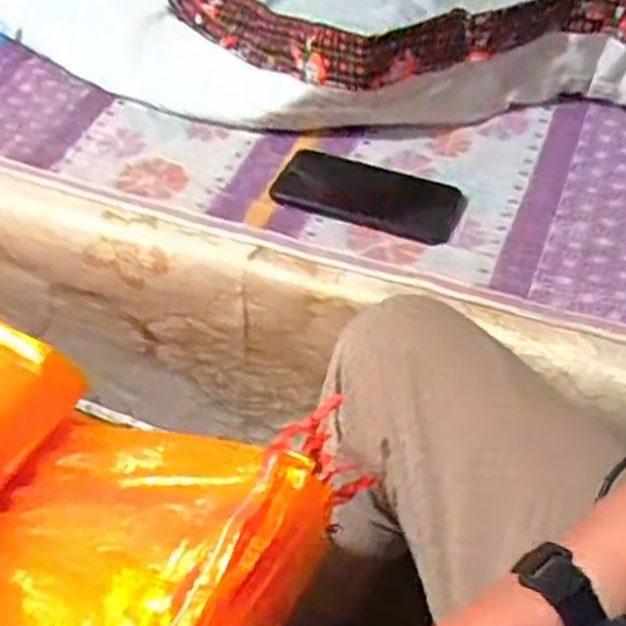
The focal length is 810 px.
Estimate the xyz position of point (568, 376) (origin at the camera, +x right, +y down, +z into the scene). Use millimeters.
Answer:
(199, 51, 619)

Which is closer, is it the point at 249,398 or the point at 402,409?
the point at 402,409

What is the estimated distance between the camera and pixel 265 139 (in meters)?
0.789

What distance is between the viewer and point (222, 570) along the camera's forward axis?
1.485 feet

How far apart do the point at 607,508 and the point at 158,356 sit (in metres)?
0.508

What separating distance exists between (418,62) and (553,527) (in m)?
0.429

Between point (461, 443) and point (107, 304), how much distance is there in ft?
1.273

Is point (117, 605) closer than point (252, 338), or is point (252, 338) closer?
point (117, 605)

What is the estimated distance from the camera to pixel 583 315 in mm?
628

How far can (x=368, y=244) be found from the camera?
686mm

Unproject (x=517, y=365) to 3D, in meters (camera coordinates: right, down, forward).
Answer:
(0.150, 0.040, 0.583)

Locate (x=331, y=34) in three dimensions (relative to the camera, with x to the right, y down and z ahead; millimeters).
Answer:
(17, -230, 710)

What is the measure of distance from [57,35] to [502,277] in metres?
0.534

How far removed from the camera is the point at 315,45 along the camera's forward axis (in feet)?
2.385

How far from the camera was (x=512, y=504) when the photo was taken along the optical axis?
1.653ft

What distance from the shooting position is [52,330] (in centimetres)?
83.7

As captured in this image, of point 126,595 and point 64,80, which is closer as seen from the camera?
point 126,595

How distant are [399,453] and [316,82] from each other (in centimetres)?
35.9

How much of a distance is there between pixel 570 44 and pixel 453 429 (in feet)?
1.308

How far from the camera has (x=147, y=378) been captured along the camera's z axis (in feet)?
2.725

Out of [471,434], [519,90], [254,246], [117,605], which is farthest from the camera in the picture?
[519,90]

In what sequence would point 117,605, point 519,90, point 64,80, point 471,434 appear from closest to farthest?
point 117,605, point 471,434, point 519,90, point 64,80

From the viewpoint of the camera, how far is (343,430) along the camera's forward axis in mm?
592
